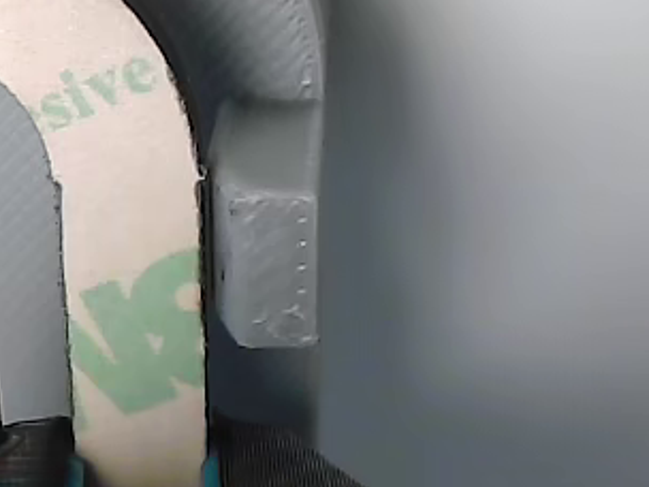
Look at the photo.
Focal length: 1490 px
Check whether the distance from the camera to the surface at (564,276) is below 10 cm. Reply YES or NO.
NO

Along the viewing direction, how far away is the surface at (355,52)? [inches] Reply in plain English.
The camera sees the surface at (355,52) at a depth of 6.9 in.

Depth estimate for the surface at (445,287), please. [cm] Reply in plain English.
The estimated depth of the surface at (445,287) from the camera is 18.8 cm.

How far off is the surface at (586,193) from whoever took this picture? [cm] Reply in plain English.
The surface at (586,193) is at a depth of 18.2 cm.

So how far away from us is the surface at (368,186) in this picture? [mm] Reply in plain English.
Seen from the camera, the surface at (368,186) lies at a depth of 182 mm.

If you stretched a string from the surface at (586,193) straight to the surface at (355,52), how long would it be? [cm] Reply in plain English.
The segment joining the surface at (586,193) and the surface at (355,52) has a length of 3.4 cm.

